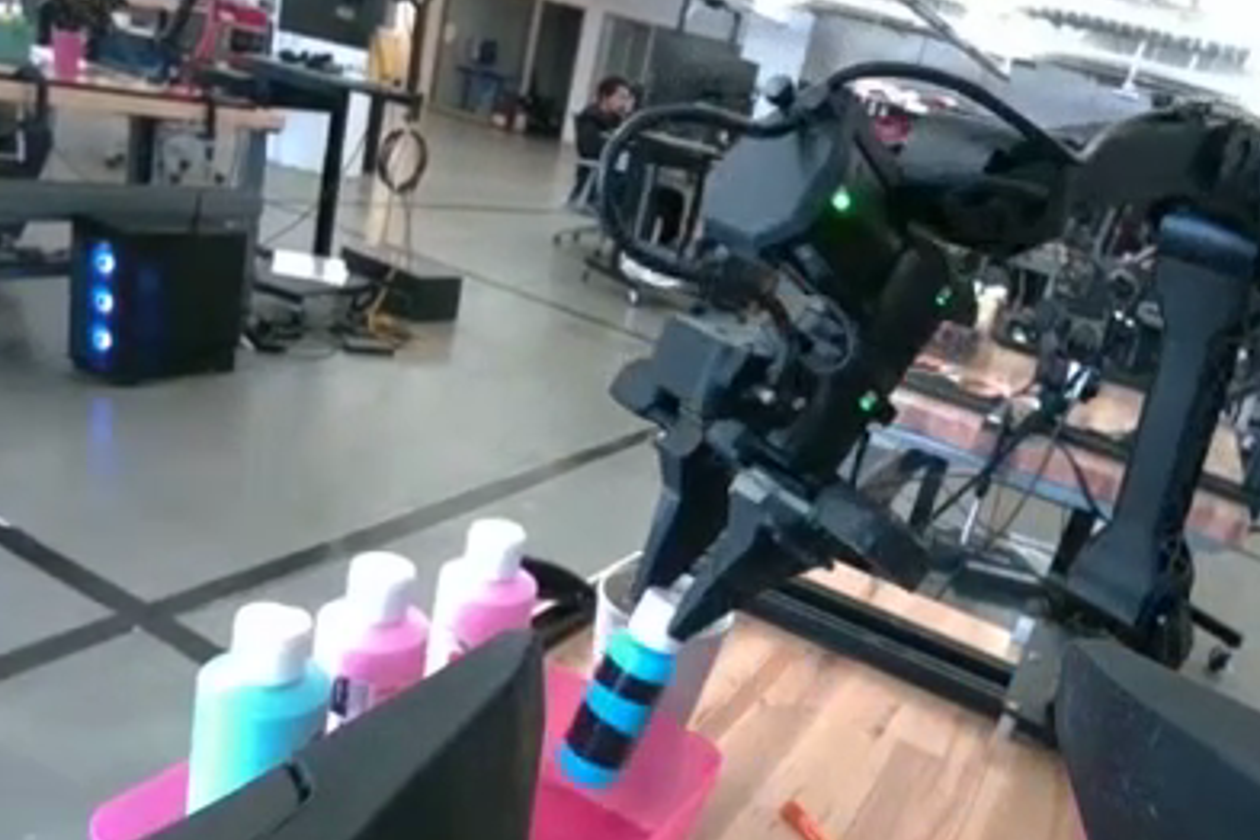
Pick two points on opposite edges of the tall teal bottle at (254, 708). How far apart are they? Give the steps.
Real span ≈ 4.6 cm
Edge pixels: (198, 703), (325, 715)
Span in pixels = √((325 - 198)² + (715 - 703)²) = 128 px
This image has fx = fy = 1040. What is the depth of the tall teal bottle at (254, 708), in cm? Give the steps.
Depth = focal length × real span / span in pixels = 1040 × 4.6 / 128 = 37.4 cm
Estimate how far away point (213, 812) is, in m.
0.07
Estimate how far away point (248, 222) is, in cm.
357.3
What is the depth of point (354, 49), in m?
3.65
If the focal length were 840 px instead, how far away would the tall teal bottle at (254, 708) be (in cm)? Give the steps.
Depth = focal length × real span / span in pixels = 840 × 4.6 / 128 = 30.2 cm
